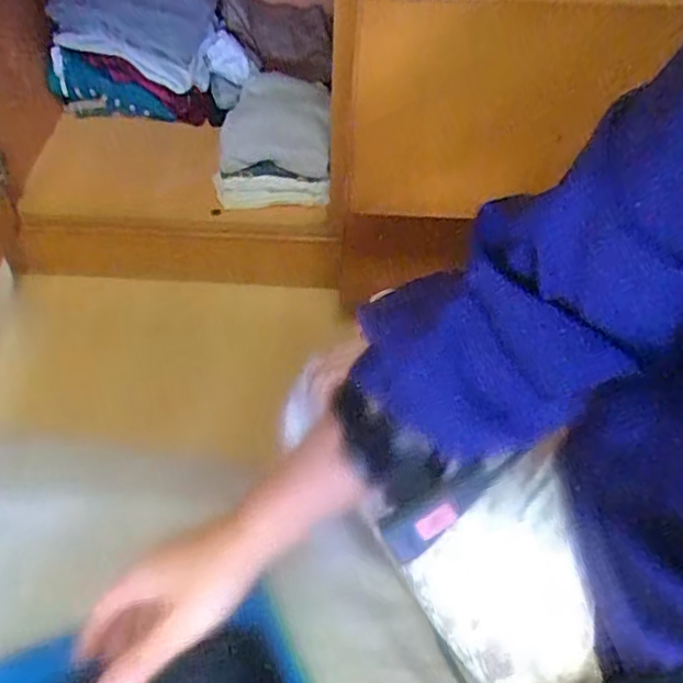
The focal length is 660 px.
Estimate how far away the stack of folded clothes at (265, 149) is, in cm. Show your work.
Edge pixels: (272, 72), (272, 206)
True size ~ 23.8 cm
Size in pixels = 206 - 72 = 134 px
Distance from the camera = focal length * true size / size in pixels = 660 * 23.8 / 134 = 117.2 cm
